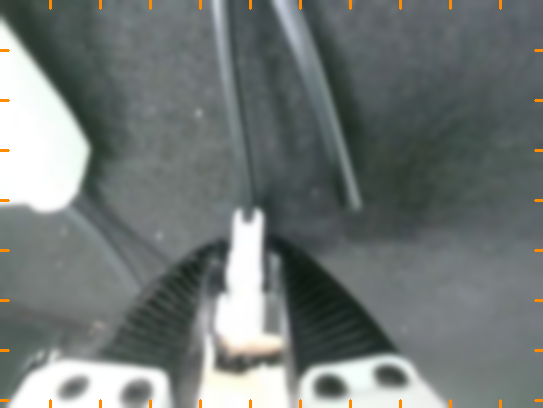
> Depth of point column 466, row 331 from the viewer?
16.0 centimetres
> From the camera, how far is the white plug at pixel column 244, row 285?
12.2 centimetres
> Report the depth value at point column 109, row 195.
12.2 centimetres
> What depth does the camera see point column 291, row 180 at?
10.9 centimetres
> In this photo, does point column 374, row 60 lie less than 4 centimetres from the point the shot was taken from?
no
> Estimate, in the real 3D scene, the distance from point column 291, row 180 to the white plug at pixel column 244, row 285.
3.7 centimetres
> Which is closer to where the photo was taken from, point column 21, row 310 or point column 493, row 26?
point column 493, row 26
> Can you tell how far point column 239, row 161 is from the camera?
10.2 centimetres
